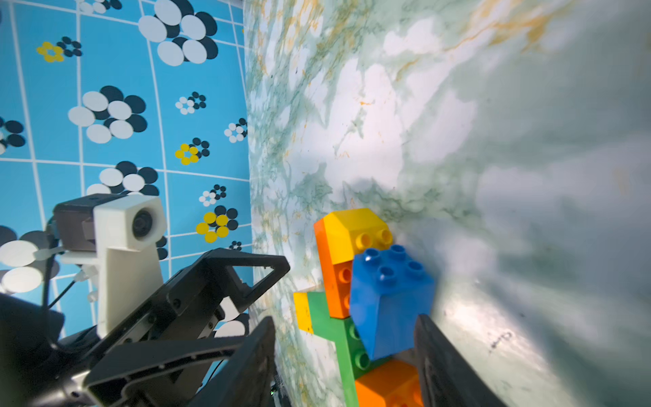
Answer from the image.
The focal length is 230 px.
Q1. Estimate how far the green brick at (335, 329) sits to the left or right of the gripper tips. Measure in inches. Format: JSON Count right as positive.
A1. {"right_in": -0.1}

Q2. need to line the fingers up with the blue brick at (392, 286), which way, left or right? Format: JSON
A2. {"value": "right"}

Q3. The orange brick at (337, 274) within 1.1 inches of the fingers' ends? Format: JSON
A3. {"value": false}

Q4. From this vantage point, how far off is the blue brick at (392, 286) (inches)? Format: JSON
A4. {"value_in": 4.1}

